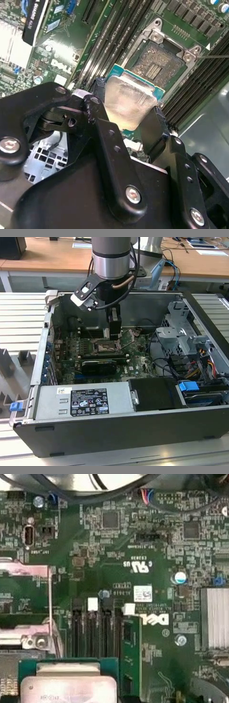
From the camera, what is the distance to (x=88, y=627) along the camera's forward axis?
24.7 cm

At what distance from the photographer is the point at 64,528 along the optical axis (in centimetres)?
25.0

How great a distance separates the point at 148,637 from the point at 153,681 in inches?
1.19

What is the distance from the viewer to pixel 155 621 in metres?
0.259

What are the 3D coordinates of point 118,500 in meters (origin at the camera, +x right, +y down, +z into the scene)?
(0.003, -0.063, 0.257)

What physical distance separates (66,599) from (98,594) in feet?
0.075

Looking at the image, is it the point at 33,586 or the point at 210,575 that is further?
the point at 210,575

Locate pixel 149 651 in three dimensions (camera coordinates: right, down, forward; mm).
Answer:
(24, 44, 258)

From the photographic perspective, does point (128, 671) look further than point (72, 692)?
Yes

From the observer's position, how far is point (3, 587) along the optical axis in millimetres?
241

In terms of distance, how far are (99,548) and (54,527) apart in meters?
0.036

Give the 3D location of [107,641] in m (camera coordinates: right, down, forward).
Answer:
(-0.005, 0.036, 0.249)

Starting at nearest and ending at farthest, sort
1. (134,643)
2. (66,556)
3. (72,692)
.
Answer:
1. (72,692)
2. (134,643)
3. (66,556)

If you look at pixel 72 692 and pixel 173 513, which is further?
pixel 173 513

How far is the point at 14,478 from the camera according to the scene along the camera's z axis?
25.7 centimetres

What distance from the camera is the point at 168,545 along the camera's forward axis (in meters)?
0.262

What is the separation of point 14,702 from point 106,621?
0.367 feet

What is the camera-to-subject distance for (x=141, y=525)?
10.21 inches

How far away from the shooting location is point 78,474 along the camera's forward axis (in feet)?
0.871

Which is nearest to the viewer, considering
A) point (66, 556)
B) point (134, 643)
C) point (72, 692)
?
point (72, 692)

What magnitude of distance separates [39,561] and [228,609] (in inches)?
5.26

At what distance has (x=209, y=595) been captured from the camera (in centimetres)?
25.4

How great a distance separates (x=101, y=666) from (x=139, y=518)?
12.9cm
